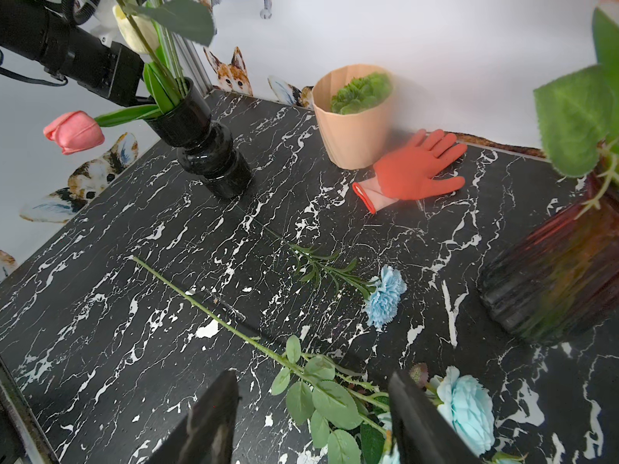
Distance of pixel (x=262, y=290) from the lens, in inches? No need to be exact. Pixel (x=262, y=290) sits about 16 in away.
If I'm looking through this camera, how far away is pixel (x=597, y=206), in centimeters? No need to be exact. That's 14 cm.
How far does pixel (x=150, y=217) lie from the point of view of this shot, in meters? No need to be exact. Maybe 0.54 m.
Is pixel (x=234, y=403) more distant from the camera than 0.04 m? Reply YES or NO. YES
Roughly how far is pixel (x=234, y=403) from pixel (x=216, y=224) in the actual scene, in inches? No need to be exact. The distance is about 17 in.
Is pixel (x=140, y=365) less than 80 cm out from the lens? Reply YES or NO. YES
